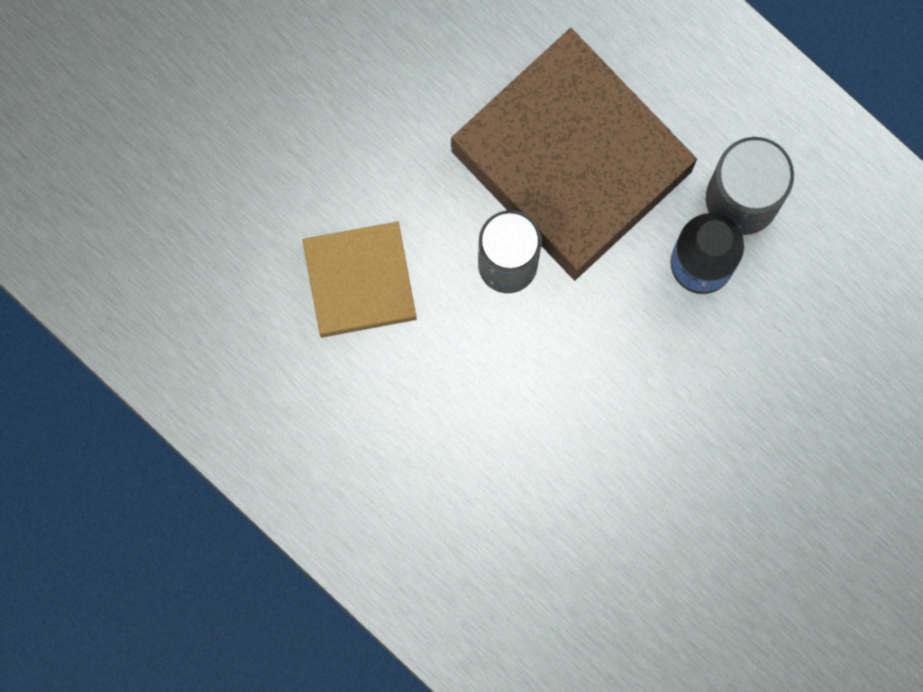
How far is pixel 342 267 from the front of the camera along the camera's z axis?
262.1cm

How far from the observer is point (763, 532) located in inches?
103.11

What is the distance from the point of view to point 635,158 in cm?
259.2

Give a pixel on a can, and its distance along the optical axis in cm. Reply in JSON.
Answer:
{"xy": [751, 183], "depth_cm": 253.4}

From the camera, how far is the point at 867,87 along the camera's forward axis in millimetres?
3533

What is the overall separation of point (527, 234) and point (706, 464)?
0.275 m

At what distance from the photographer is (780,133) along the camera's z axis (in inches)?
104.84

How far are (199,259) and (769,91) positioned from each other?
1.725 feet

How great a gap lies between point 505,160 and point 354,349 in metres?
0.214

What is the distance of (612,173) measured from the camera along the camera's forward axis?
2590mm

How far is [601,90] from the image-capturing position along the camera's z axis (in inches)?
102.34

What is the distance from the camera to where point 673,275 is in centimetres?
264.3

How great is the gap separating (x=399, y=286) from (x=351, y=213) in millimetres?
86

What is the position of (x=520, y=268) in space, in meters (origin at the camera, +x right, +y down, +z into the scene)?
(0.049, -0.064, 2.515)

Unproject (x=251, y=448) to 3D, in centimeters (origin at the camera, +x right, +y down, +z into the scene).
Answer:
(-18.4, 8.9, 262.8)
